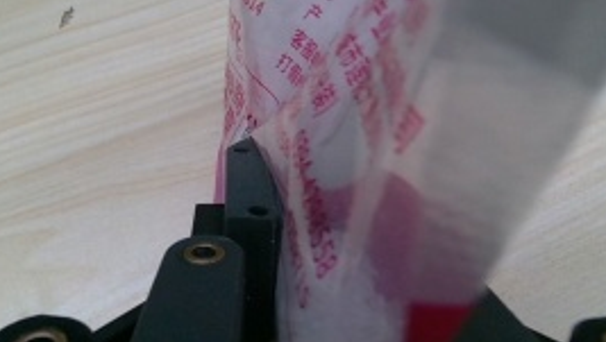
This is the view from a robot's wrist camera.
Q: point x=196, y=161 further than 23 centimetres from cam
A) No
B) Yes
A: A)
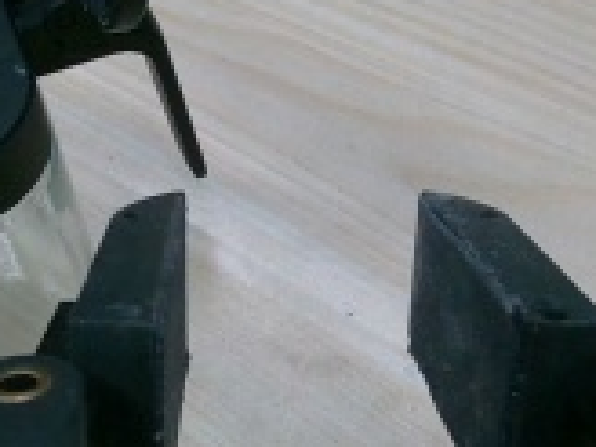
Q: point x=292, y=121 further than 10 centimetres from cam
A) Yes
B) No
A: A)
